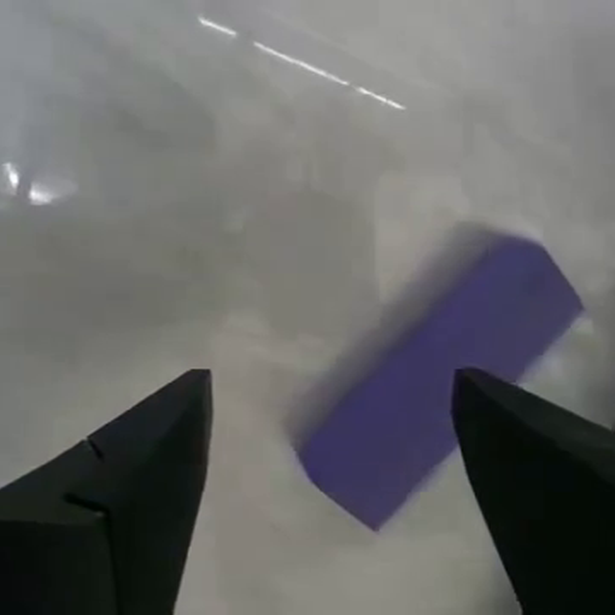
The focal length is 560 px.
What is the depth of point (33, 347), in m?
0.121
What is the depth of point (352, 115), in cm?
12.0
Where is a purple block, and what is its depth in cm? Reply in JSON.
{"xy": [383, 441], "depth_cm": 14.3}
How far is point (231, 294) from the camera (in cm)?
12.6
